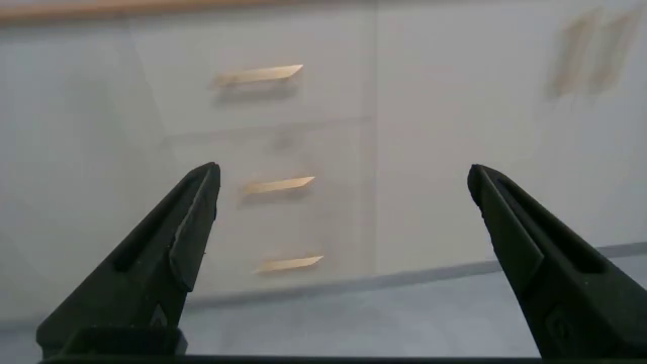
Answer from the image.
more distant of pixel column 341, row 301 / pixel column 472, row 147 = Pixel column 341, row 301
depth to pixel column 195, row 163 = 68.5 cm
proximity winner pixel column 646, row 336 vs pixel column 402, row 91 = Pixel column 646, row 336
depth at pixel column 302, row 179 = 74.8 cm
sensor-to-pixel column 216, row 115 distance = 64.3 cm
